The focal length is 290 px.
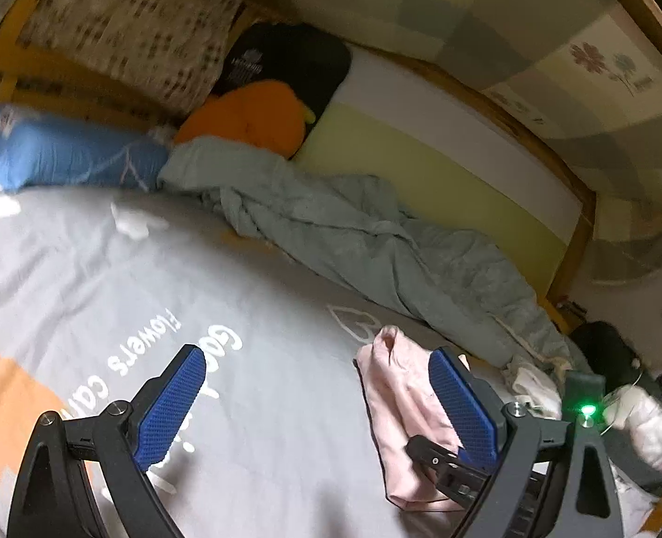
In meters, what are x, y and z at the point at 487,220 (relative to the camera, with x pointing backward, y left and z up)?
(-1.178, -0.729, 0.223)

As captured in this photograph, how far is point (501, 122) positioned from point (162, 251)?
4.585ft

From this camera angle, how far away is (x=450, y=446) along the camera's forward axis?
201 millimetres

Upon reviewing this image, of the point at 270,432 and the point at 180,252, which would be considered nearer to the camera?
the point at 270,432

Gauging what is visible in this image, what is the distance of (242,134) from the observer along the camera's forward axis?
0.895 metres

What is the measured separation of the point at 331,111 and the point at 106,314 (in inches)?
45.80

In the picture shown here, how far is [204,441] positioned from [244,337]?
0.142 metres

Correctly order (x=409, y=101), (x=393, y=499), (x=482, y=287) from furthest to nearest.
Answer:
1. (x=409, y=101)
2. (x=482, y=287)
3. (x=393, y=499)

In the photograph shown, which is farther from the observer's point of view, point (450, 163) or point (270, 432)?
point (450, 163)

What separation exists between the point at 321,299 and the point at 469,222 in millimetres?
956

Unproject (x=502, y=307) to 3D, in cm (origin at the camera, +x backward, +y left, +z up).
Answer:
(-78.5, -54.3, -12.1)

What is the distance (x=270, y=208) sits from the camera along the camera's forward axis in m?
0.710

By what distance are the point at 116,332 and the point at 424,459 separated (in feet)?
0.889

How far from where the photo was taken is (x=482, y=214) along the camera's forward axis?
1.172 m

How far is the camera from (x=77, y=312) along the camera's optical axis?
0.557ft

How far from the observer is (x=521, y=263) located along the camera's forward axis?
1218 mm

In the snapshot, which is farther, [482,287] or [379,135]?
[379,135]

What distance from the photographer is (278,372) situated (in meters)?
0.263

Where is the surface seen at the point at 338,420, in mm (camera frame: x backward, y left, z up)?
(-238, -8, -138)

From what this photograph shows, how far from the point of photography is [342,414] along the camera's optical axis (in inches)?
9.76

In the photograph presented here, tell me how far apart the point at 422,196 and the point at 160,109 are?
1.110 metres

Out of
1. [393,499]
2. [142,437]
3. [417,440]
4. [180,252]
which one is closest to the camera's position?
[142,437]

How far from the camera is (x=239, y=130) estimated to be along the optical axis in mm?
887
